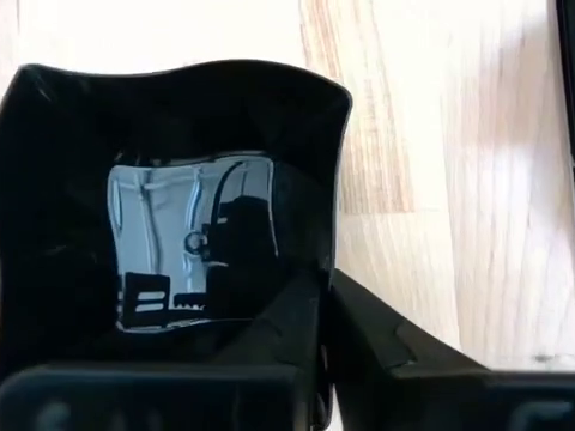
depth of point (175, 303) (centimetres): 12.4
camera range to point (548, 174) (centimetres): 13.6
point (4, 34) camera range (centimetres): 12.2
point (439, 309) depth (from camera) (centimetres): 12.8
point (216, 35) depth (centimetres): 12.8
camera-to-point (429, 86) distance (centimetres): 13.4
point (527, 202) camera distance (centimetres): 13.4
